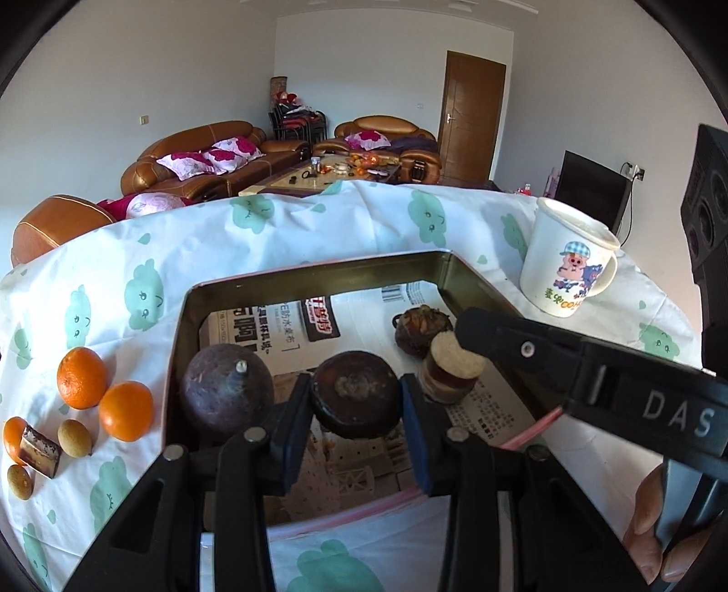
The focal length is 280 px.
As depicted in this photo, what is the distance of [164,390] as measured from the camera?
10.1 cm

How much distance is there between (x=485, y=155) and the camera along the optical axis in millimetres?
3482

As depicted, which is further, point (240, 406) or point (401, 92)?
point (401, 92)

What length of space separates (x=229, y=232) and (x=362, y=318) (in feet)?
0.457

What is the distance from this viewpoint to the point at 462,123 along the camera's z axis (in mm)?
3237

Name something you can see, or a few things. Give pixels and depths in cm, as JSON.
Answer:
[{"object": "dark round fruit", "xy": [355, 396], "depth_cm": 10.2}, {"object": "pink metal tin", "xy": [314, 268], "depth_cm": 18.7}, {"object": "purple passion fruit", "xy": [225, 387], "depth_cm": 10.8}]

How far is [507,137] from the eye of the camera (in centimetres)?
303.6

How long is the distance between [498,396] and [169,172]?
99.62 inches

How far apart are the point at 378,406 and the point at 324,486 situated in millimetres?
59

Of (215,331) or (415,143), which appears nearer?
(215,331)

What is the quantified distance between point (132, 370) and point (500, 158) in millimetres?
4622

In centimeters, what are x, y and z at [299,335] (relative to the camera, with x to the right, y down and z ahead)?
(-3.9, 1.7, 19.3)

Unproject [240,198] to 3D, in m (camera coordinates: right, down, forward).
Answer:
(-0.112, -0.109, 0.238)

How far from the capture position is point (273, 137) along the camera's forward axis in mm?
3436

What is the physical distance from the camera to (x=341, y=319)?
8.10 inches

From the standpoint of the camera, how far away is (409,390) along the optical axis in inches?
3.94

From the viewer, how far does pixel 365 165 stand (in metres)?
1.853

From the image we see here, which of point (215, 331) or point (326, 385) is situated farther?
point (215, 331)
